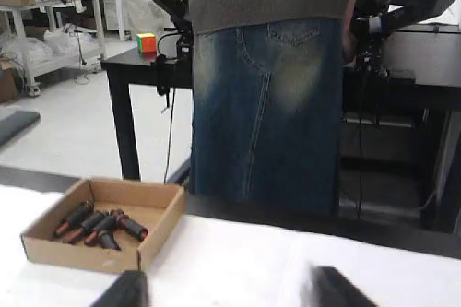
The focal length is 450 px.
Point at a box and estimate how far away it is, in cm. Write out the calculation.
Location: (70, 247)
Endpoints: (36, 219), (171, 231)
Size in pixels = sqrt((171 - 36)**2 + (231 - 219)**2) = 136 px
Real size ~ 16.8 cm
Depth = focal length * real size / size in pixels = 450 * 16.8 / 136 = 55.6 cm
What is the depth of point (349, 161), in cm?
227.8
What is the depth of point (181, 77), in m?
1.451
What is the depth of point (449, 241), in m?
0.584
